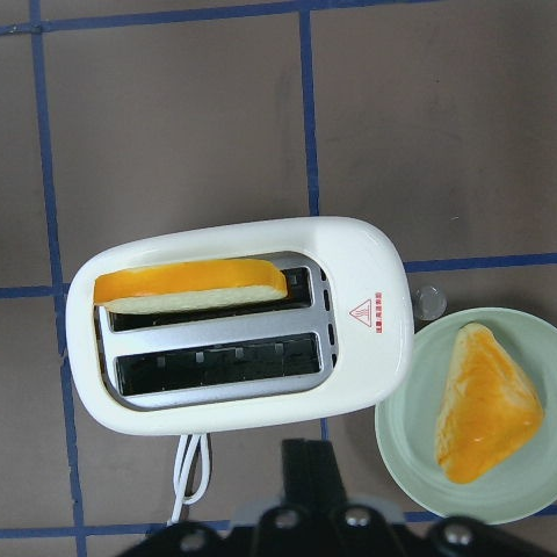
The estimated width of the white rounded plastic two-slot toaster is 128 millimeters.
End to end, the white rounded plastic two-slot toaster spans about 218 millimeters.
From the lens, the white rounded plastic two-slot toaster is about 340 millimeters away.
